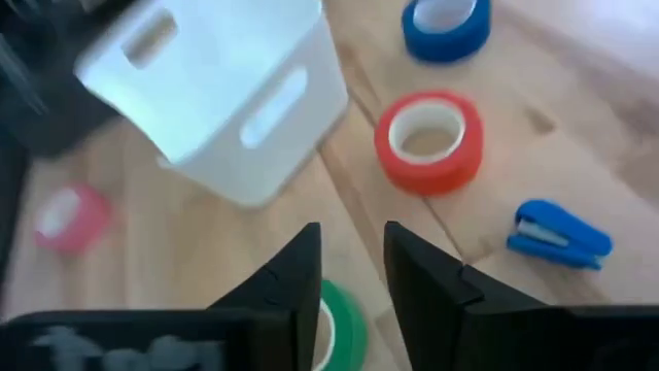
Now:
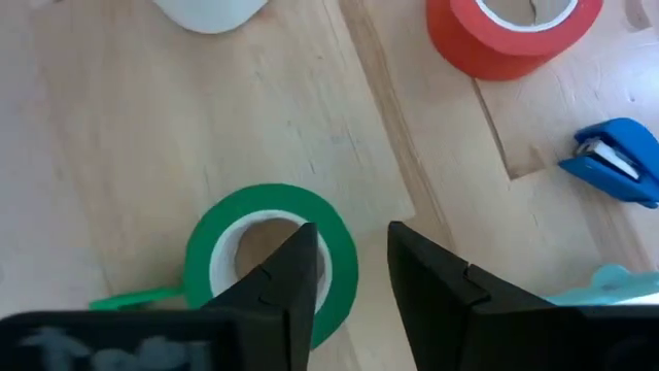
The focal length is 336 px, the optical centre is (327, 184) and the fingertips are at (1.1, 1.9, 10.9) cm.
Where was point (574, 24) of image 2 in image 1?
[469, 143]
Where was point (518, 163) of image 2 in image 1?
[471, 252]
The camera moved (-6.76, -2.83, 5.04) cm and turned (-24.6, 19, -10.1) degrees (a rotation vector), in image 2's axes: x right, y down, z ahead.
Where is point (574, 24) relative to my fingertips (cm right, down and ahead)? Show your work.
Match in image 1: (469, 143)
Lens distortion: small
Without the rotation = (469, 143) rotated by (24.6, -19, 10.1) degrees = (378, 8)
Parallax in x = 378 - 574 = -196 px
Pixels from centre = 378 - 327 = 51 px
Depth = (focal length * move right - pixels from centre * move ahead) / parallax = (336 * (-6.76) - 51 * 5.04) / (-196) = (-2271.36 - 257.04) / (-196) = -2528.4 / (-196) = 12.9 cm
Right of the camera ≈ 9.6 cm
Down from the camera ≈ -6.3 cm
From the fingertips = (right, down, depth) - fingertips = (9.6, -6.3, 12.9) - (1.1, 1.9, 10.9) = (8.5, -8.2, 2.0) cm
Between the fingers? no
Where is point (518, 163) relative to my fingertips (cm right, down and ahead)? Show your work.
Match in image 1: (471, 252)
Lens distortion: small
Without the rotation = (471, 252) rotated by (24.6, -19, 10.1) degrees = (350, 118)
Parallax in x = 350 - 518 = -168 px
Pixels from centre = 350 - 327 = 23 px
Depth = (focal length * move right - pixels from centre * move ahead) / parallax = (336 * (-6.76) - 23 * 5.04) / (-168) = (-2271.36 - 115.92) / (-168) = -2387.28 / (-168) = 14.2 cm
Right of the camera = (x - centre x) * depth / focal length = (518 - 327) * 14.2 / 336 = 8.1 cm
Down from the camera = (y - centre y) * depth / focal length = (163 - 184) * 14.2 / 336 = -0.9 cm
From the fingertips = (right, down, depth) - fingertips = (8.1, -0.9, 14.2) - (1.1, 1.9, 10.9) = (7.0, -2.8, 3.3) cm
Between the fingers? no
